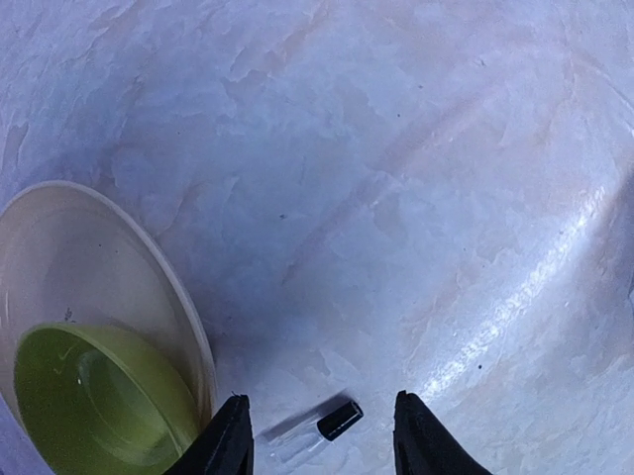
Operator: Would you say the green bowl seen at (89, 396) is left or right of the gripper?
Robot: left
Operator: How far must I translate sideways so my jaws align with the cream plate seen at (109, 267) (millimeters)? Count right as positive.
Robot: -116
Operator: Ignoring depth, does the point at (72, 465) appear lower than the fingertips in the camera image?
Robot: Yes.
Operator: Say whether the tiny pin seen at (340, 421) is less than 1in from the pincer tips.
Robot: No.
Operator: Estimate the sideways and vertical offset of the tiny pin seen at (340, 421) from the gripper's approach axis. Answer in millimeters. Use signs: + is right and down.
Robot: 10, 60
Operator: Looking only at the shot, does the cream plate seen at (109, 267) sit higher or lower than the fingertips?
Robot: Higher.
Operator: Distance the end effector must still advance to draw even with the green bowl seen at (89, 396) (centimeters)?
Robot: 4.2
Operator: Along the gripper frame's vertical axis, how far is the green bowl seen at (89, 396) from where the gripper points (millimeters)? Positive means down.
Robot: 68
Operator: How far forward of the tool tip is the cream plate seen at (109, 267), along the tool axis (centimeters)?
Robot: 8.4
